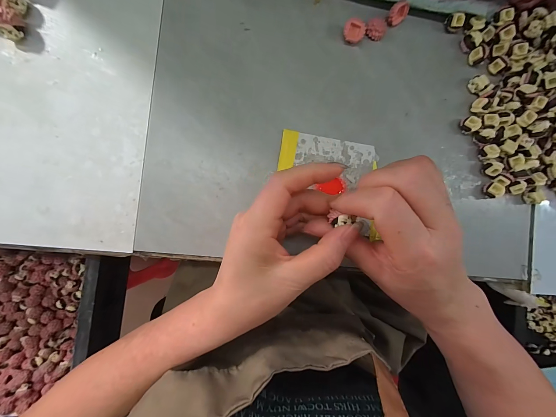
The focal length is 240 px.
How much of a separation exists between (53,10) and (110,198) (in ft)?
0.56

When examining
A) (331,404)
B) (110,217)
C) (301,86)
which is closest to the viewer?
(331,404)

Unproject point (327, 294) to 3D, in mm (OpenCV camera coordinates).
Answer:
(64, 112, 318)

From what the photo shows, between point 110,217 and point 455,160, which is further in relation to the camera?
point 455,160

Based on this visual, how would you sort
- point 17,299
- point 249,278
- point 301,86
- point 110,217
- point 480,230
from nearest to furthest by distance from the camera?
point 249,278 → point 110,217 → point 301,86 → point 480,230 → point 17,299

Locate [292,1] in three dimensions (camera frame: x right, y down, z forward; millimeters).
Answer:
(14, -201, 237)

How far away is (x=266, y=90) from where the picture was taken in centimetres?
23.2

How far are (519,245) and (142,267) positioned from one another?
0.82 metres

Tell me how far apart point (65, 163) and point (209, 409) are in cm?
22.3

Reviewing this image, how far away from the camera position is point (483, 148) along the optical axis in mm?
251

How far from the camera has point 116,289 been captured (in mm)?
449

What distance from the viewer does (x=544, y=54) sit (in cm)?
24.3

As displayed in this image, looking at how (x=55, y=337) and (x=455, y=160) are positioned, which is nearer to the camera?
(x=455, y=160)

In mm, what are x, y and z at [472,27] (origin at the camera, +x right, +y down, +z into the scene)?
(200, -186, 251)

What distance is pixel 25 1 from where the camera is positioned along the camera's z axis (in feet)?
0.66

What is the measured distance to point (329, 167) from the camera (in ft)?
0.54

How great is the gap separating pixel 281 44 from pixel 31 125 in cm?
23.0

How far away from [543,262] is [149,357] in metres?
0.40

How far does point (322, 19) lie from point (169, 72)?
6.18 inches

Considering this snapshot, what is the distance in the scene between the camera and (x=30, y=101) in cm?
20.5

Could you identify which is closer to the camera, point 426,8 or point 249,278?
point 249,278

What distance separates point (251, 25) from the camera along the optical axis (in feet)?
0.76

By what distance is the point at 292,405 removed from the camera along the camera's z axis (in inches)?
7.34
